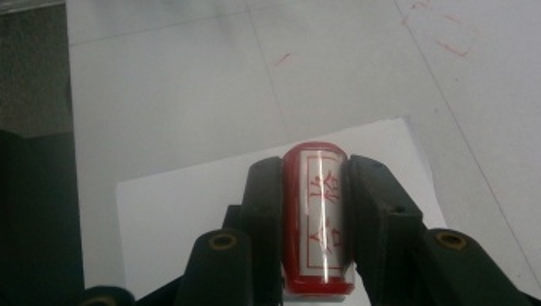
Of the spot at <300, 130> and the red stamp seen at <316, 215>, which has the smaller depth? Reply in plain English. The red stamp seen at <316, 215> is in front.
Out of the spot at <527, 258> and the spot at <37, 220>, which is closer in? Reply in plain English. The spot at <527, 258> is the nearer one.
Compare the depth of the spot at <306, 68> and the spot at <140, 236>. Which is farther? Reply in plain English. The spot at <306, 68>, it's more distant.
What's the distance to the spot at <168, 104> from the camera position? Reply in plain English. Around 191 mm.
Check whether the distance from the camera to the spot at <431, 20> is below 300 mm. yep
How far would I have to move to get from the spot at <306, 68> to the red stamp seen at <316, 215> in a straight line? Reply in plain English. I get 130 mm.
